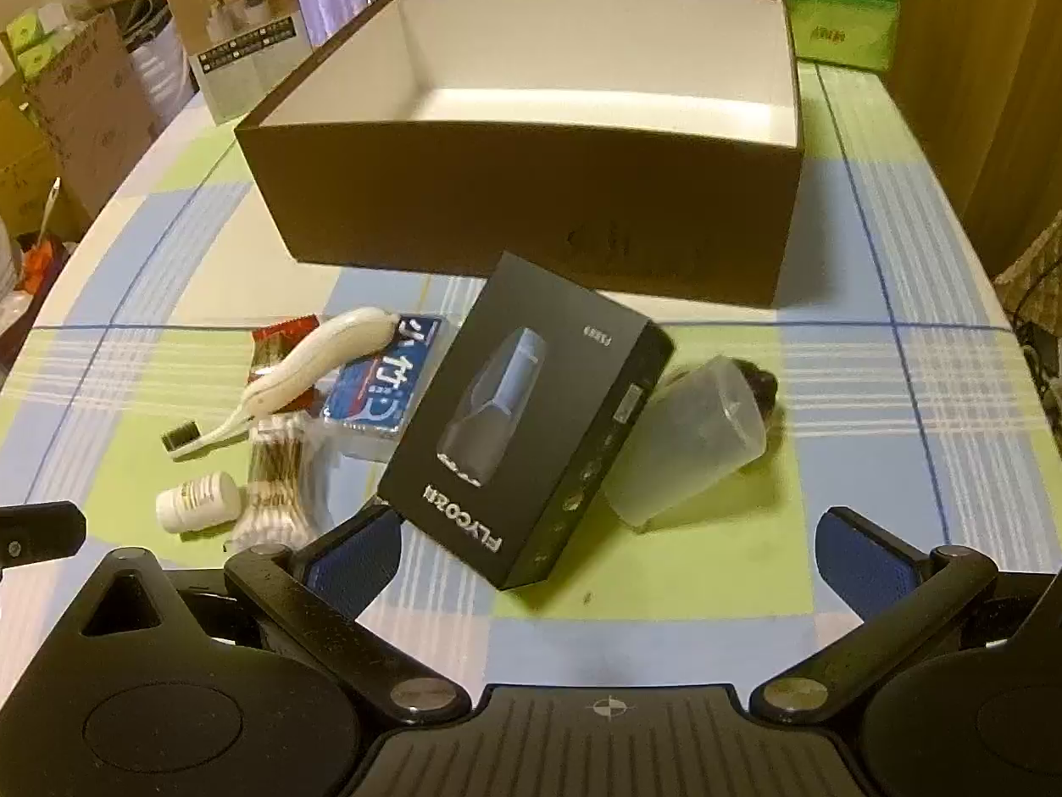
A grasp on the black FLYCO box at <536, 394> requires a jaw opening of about nine centimetres.
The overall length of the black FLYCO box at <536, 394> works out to twelve centimetres.
